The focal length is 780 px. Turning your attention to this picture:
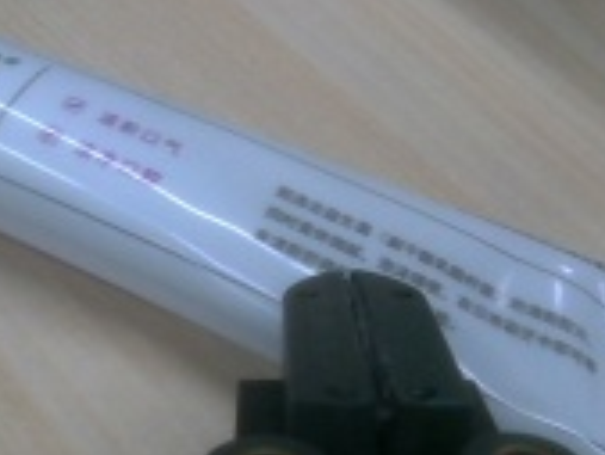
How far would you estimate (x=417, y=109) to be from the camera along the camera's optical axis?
6.05 inches

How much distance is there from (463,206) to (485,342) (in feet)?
0.174

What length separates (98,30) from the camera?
161mm

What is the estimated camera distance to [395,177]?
146 mm

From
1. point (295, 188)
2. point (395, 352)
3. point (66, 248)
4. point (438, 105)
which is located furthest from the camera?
point (438, 105)

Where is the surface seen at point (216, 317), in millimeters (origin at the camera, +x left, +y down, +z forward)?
(12, 13, 111)

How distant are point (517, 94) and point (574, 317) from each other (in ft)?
0.232

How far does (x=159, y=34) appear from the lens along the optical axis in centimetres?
16.2

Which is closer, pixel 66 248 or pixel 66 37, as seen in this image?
pixel 66 248

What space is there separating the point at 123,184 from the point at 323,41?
0.207 ft

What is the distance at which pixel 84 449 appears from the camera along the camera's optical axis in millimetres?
120

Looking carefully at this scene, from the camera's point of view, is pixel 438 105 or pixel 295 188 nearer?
pixel 295 188

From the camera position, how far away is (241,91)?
155 millimetres

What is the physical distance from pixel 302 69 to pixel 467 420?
3.93 inches

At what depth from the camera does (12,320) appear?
0.427 feet

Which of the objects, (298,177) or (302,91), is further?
(302,91)

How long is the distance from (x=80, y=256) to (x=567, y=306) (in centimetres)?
7.2

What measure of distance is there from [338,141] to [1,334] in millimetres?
70

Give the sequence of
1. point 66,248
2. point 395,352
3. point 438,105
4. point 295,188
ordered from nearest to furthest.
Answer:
point 395,352
point 295,188
point 66,248
point 438,105

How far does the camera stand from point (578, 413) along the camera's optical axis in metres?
0.091

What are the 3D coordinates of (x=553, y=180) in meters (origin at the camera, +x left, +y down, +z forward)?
(-0.046, -0.008, 0.147)

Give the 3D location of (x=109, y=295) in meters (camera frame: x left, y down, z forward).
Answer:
(0.033, 0.012, 0.133)

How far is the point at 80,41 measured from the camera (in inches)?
6.30
